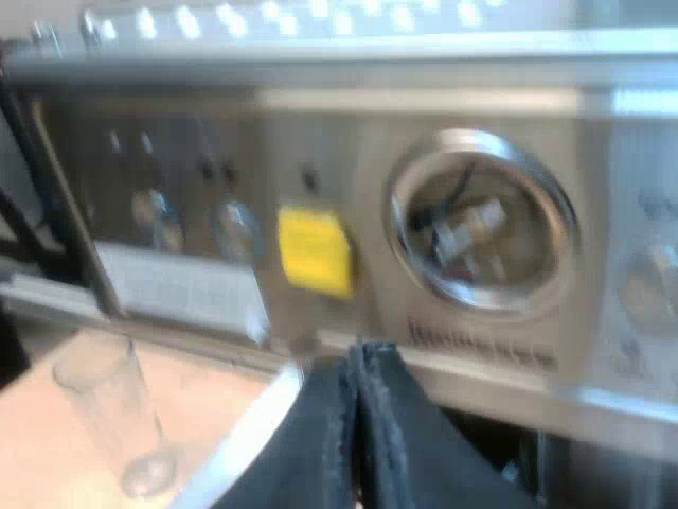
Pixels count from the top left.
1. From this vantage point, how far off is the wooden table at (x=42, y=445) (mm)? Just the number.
529
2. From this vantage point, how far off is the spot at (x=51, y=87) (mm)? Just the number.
198
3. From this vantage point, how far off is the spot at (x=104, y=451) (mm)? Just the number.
444
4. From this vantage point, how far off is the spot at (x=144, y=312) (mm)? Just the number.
241
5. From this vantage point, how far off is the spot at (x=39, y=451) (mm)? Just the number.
524
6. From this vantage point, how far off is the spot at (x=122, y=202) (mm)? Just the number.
214
